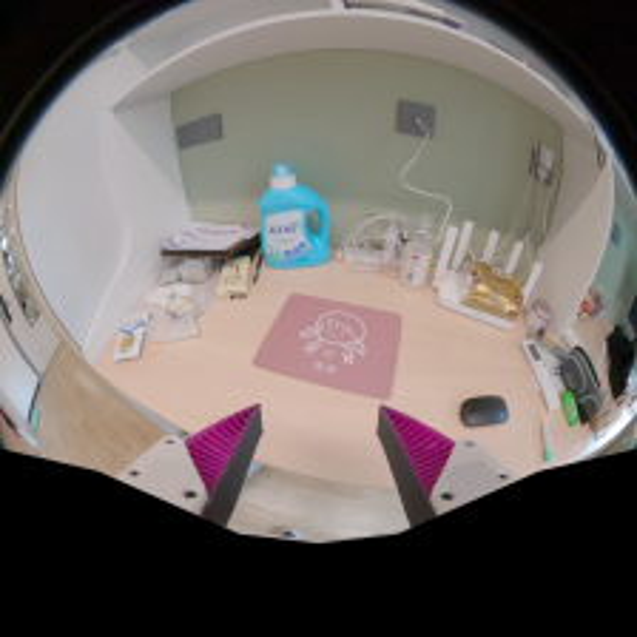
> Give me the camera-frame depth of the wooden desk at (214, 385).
42.5 cm
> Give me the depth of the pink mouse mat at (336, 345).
48.2 cm
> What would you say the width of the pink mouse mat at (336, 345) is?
26.3 cm
